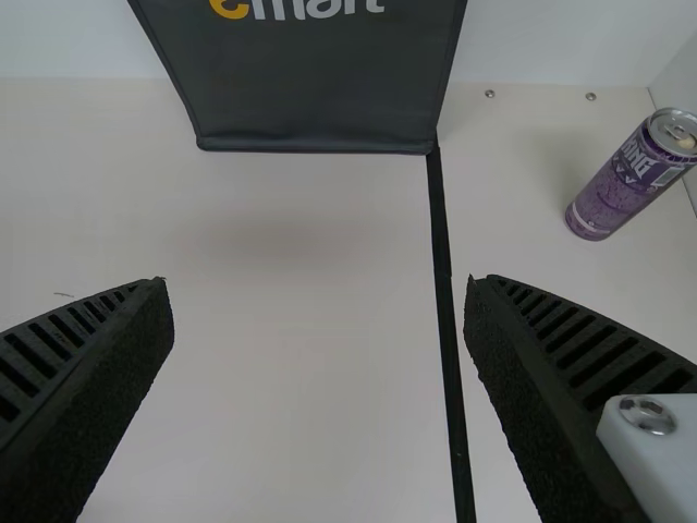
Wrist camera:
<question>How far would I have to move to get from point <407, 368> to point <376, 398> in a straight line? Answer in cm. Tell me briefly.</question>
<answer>About 4.3 cm.</answer>
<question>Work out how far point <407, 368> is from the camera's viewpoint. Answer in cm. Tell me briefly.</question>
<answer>About 42.8 cm from the camera.</answer>
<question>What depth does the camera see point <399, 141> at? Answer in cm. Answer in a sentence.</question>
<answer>It's 52.8 cm away.</answer>
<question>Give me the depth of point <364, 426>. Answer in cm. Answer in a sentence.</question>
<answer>I'd say 40.5 cm.</answer>
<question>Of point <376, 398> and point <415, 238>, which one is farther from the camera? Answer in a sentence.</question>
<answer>Point <415, 238> lies farther out.</answer>
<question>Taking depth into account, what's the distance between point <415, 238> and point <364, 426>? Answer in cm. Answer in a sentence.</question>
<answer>They're about 21.1 cm apart.</answer>
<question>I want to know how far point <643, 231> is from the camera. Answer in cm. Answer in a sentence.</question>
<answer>The camera is 49.9 cm from point <643, 231>.</answer>
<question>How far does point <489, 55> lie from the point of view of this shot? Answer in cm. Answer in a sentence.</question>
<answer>It's about 55.7 cm away.</answer>
